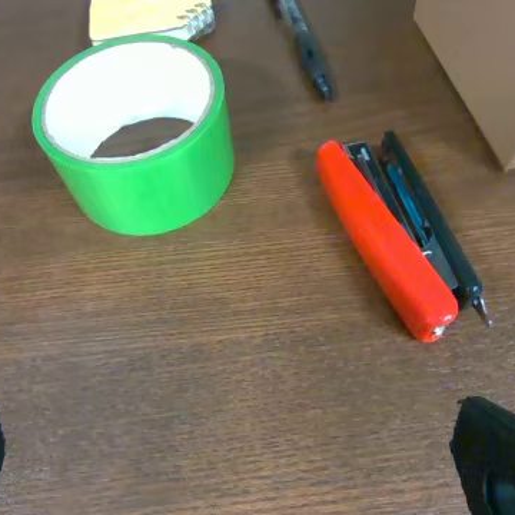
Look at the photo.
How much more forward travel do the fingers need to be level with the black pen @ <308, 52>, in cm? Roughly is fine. ~24 centimetres
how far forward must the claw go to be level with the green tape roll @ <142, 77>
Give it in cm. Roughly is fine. ~19 centimetres
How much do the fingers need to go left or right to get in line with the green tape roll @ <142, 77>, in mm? 49 millimetres left
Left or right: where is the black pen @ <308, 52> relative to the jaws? right
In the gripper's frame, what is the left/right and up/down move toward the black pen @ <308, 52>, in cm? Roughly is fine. 4 centimetres right, then 6 centimetres up
